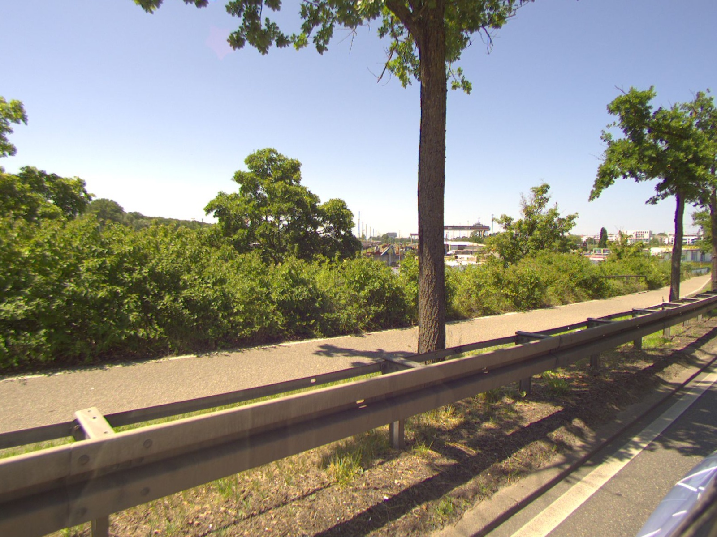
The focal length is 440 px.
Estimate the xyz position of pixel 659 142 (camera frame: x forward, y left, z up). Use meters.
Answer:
(12.67, -8.24, 3.36)

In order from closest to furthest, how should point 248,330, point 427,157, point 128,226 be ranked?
point 427,157
point 248,330
point 128,226

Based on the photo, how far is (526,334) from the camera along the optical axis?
27.9 ft

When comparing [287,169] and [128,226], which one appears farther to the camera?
[287,169]

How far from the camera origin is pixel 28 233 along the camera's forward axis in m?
5.42

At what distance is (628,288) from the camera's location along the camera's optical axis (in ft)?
67.3

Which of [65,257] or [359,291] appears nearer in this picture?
[65,257]

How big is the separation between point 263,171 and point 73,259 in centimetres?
927

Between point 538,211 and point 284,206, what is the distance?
14.2m

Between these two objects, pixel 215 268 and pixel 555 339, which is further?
pixel 555 339

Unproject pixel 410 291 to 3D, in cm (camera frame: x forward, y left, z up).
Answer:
(927, -107, -45)

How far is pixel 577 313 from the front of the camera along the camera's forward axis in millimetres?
12188

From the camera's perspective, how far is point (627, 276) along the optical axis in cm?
2244

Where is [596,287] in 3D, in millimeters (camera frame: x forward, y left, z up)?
(17284, -8911, -686)

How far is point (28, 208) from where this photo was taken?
22.3 feet

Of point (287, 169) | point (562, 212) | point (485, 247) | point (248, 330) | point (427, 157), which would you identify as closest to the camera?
point (427, 157)

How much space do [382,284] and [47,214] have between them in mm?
5756

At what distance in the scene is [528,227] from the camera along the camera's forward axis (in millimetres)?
22151

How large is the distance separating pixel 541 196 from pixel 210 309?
19.6 m

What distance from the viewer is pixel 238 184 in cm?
1357

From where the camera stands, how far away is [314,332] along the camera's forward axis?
7.22 meters

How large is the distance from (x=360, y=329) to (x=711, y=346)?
5997 millimetres

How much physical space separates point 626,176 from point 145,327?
12746mm
